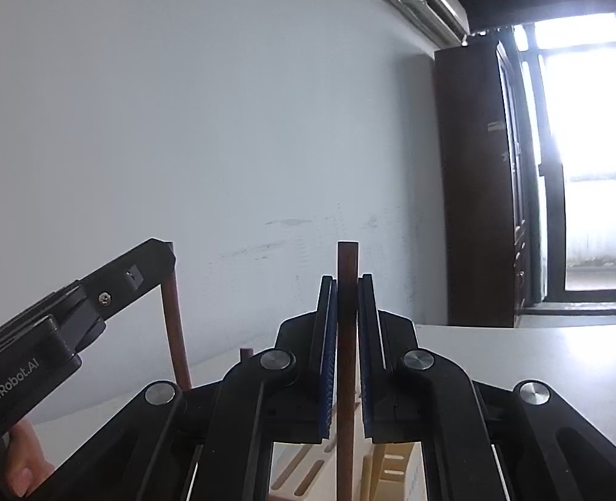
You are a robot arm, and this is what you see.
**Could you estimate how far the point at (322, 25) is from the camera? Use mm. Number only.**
1138

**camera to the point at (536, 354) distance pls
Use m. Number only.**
0.578

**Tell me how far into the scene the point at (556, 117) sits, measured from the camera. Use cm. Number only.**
223.6

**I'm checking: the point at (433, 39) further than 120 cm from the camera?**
yes

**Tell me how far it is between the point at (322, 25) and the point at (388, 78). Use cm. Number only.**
49.6

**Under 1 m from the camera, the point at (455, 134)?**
no

